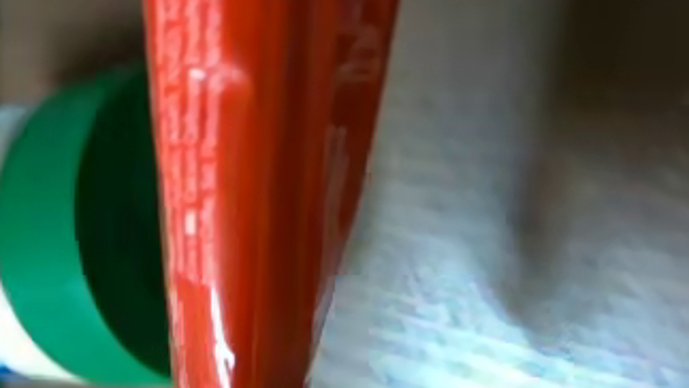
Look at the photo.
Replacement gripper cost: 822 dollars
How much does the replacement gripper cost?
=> 822 dollars
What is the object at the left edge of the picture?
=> It is a round object with a wide green rim or lid and a white part beside it.
Is pixel (613, 92) farther from the camera than the red tube located at (265, 143)? (Y/N)
=> Y
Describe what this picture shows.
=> A blurry close-up shows a shiny red tube-like package with faint printing, next to a green and white round object, with a pale surface and a dark blurred area on the right.
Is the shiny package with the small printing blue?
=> No, it's red.
